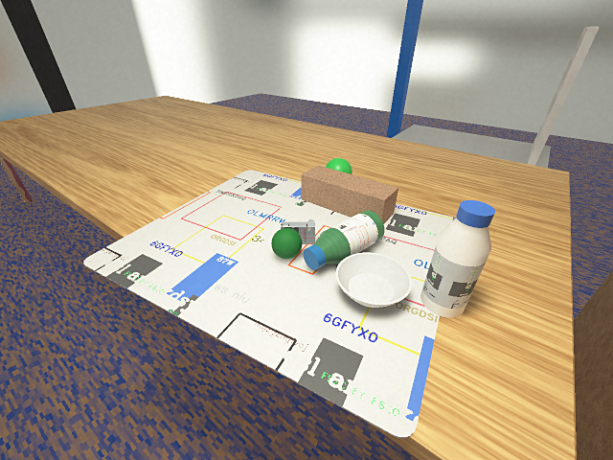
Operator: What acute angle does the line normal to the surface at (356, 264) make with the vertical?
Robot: approx. 54 degrees
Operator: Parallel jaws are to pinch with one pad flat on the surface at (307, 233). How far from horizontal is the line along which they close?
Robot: approx. 0 degrees
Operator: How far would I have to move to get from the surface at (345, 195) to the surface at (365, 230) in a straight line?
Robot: approx. 110mm
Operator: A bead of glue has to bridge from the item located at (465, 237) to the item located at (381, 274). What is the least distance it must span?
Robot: approx. 15mm
